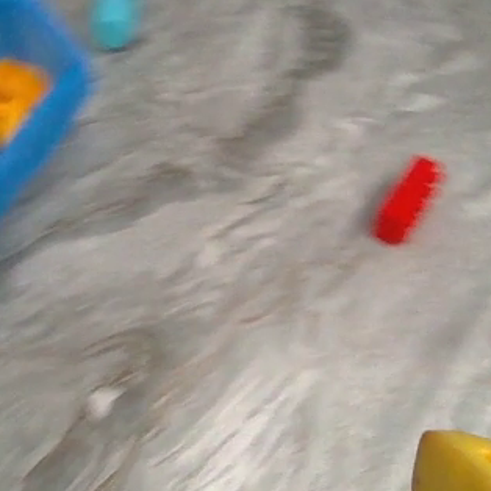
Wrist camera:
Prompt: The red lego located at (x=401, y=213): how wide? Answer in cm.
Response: 3 cm

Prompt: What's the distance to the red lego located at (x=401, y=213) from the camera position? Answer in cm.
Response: 42 cm

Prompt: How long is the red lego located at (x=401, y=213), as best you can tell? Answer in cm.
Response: 7 cm

